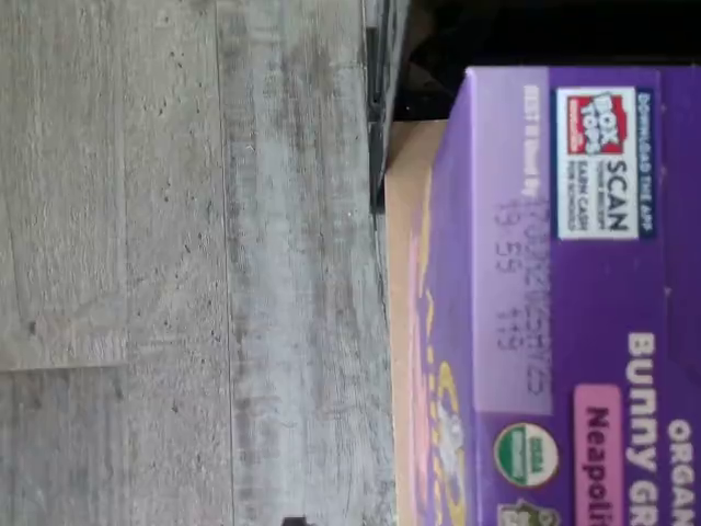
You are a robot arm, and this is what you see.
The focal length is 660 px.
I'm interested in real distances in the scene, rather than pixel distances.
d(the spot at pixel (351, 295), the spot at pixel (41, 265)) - 17.7cm.
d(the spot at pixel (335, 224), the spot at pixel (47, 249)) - 16.5cm.
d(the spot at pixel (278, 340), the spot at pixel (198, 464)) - 8.1cm.
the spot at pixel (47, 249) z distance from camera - 37.9cm.
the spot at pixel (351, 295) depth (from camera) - 38.1cm.
